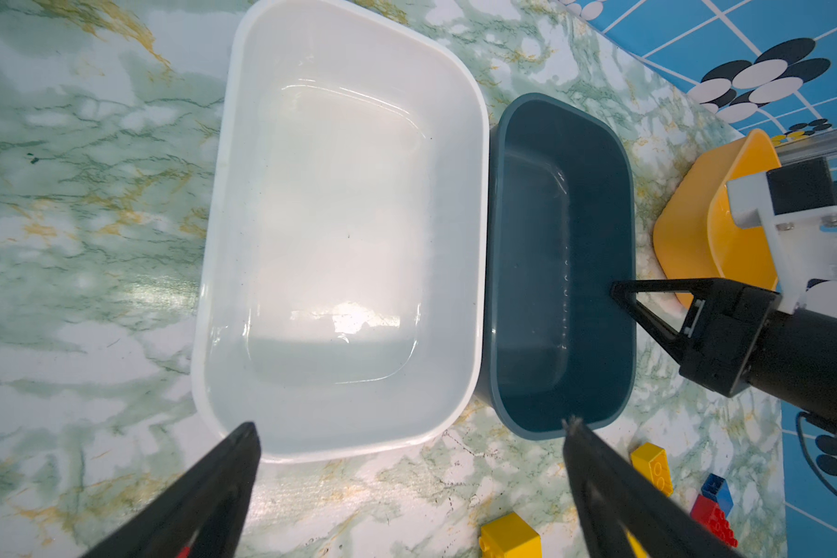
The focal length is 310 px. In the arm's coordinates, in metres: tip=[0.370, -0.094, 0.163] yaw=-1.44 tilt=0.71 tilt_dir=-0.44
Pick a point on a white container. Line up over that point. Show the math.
White container: pixel (336, 349)
Going straight down, the gripper lands at: (319, 357)
Gap right in the picture ≈ 0.012 m
Gap up in the picture ≈ 0.005 m
Picture right, in the arm's axes = (cos(yaw), sin(yaw)) = (cos(-1.44), sin(-1.44)) = (0.130, -0.991)
Picture up, in the arm's axes = (-sin(yaw), cos(yaw)) = (0.991, 0.130)
Move = gap right × picture right + gap up × picture up = 0.012 × (0.130, -0.991) + 0.005 × (0.991, 0.130) = (0.007, -0.011) m
New position = tip + move = (0.370, -0.094) + (0.007, -0.011) = (0.377, -0.105) m
Length of the move = √(0.007² + (-0.011)²) = 0.013 m
Lined up before moving (within 0.02 m)? 0.013 < 0.02, so yes
